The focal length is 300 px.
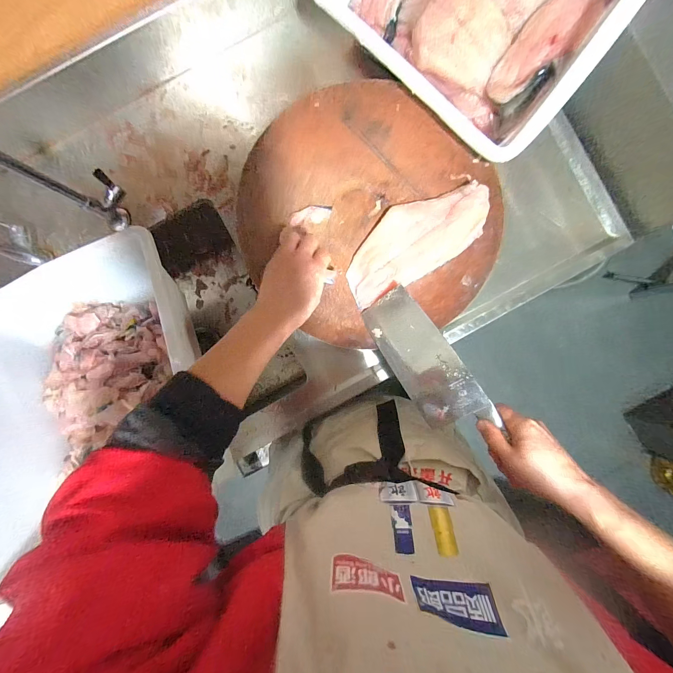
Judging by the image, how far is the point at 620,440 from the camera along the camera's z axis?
1467mm

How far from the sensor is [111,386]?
0.51 m

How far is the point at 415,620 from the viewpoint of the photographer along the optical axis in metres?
0.18

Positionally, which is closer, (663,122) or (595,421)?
(663,122)

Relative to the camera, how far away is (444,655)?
0.519 feet

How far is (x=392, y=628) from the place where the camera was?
0.17 m

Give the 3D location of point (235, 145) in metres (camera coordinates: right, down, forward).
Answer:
(-0.190, -0.358, 0.562)

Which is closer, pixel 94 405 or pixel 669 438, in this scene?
pixel 94 405

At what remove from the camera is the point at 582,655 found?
17.5cm

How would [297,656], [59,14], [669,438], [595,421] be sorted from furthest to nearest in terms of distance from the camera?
1. [595,421]
2. [669,438]
3. [59,14]
4. [297,656]

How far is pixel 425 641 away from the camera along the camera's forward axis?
16.5 cm

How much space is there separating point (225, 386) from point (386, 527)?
0.20m

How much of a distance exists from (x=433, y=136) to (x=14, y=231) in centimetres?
72.1

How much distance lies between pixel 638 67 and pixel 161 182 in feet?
2.63

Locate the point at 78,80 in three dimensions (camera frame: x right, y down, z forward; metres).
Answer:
(-0.428, -0.425, 0.497)

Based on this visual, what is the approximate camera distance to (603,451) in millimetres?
1511

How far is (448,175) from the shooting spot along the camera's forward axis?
471mm

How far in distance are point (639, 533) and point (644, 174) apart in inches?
22.09

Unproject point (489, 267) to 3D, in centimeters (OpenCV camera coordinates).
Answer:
(24.2, -10.9, 47.6)

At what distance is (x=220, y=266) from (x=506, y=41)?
28.01 inches

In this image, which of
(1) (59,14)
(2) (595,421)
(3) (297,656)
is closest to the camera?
(3) (297,656)

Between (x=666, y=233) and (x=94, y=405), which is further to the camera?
(x=666, y=233)

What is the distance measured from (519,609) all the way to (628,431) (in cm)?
183.7
